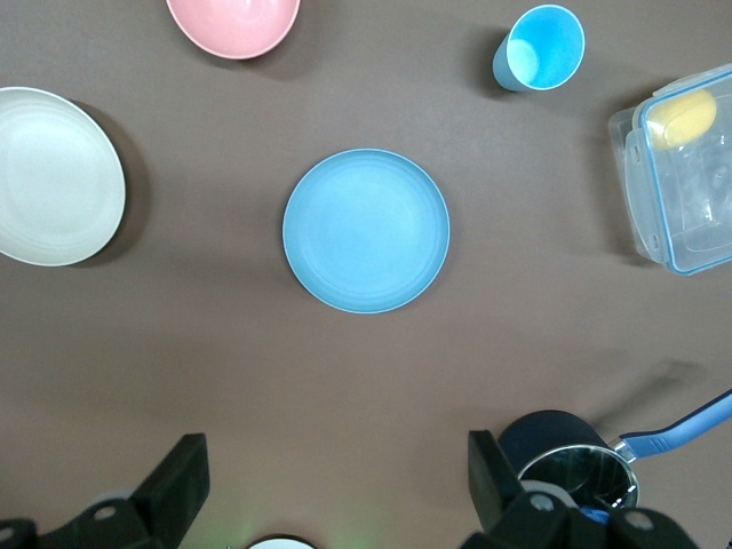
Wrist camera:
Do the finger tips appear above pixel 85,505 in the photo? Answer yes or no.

Yes.

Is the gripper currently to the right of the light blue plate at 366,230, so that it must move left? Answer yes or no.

No.

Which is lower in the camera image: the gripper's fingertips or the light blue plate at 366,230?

The gripper's fingertips.

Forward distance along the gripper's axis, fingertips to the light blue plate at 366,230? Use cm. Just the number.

39.7

